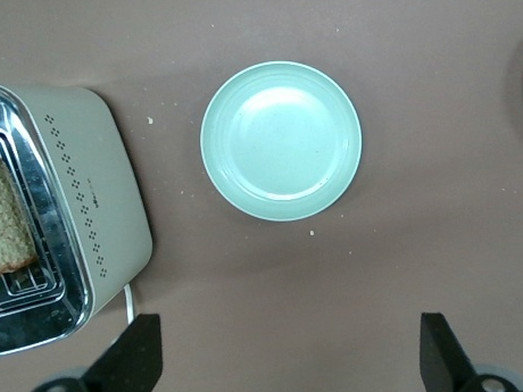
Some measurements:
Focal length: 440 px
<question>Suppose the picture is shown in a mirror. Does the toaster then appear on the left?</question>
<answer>no</answer>
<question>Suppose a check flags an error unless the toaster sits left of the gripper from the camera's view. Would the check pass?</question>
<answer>yes</answer>
